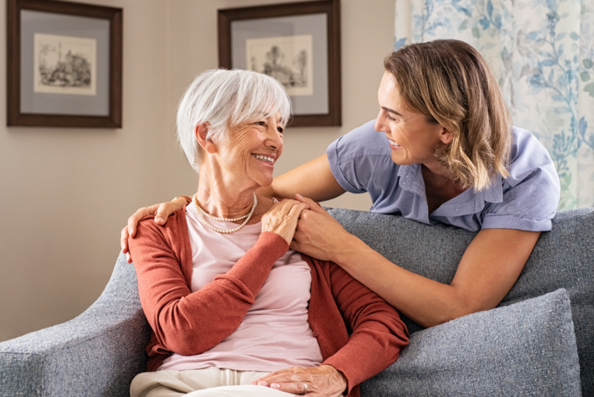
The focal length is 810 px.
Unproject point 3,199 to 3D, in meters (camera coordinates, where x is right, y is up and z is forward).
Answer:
(-1.03, 0.00, 2.81)

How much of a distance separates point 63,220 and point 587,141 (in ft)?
6.05

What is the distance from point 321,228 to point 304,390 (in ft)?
1.29

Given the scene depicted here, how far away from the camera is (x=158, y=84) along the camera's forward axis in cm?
331

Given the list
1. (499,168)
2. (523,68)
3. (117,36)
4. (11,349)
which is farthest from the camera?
(117,36)

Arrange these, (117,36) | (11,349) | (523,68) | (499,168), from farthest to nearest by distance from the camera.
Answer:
(117,36) → (523,68) → (499,168) → (11,349)

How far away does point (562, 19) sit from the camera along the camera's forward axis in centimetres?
256

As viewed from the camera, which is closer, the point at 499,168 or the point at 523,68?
the point at 499,168

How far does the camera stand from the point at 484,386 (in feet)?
5.35

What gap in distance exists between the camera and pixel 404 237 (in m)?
1.93

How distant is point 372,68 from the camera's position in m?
3.01

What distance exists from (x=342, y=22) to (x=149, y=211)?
1.46 m

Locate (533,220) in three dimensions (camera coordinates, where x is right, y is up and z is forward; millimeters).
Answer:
(521, -49, 1817)

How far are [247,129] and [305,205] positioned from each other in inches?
8.8

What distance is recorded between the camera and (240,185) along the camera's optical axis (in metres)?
1.82

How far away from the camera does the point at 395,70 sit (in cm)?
183

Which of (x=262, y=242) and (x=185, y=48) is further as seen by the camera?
(x=185, y=48)

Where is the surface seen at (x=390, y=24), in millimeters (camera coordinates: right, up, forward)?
(342, 640, 2992)

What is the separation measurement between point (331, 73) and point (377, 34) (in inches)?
8.6

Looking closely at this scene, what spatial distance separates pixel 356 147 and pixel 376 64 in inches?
40.9

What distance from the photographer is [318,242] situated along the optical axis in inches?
70.9

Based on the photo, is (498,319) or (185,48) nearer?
(498,319)

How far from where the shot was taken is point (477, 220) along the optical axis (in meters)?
1.90
